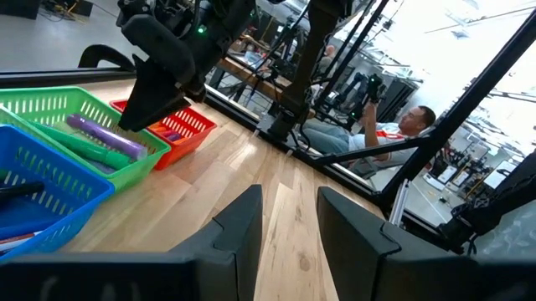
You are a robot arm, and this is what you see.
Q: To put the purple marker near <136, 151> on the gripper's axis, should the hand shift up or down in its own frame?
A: down
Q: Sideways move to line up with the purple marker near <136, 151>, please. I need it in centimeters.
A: 16.8 cm left
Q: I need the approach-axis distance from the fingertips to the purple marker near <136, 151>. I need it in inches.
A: 8.0 in
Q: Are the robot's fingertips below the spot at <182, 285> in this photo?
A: no
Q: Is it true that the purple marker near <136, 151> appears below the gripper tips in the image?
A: no
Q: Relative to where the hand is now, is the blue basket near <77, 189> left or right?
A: left
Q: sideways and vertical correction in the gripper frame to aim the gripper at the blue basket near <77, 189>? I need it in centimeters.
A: 18.4 cm left and 5.9 cm down
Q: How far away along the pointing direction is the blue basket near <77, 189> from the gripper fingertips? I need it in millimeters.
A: 120 mm
